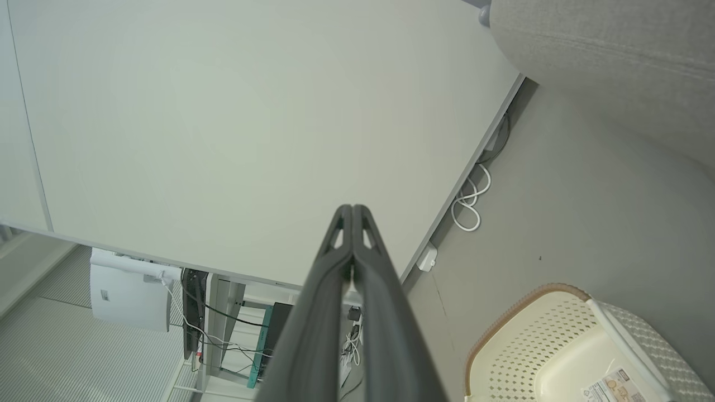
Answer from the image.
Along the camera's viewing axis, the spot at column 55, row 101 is 61.6 cm out.
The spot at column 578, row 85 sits 25.3 cm from the camera.
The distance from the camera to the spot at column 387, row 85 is 64.7 cm.
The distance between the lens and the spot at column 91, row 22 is 54.0 cm.
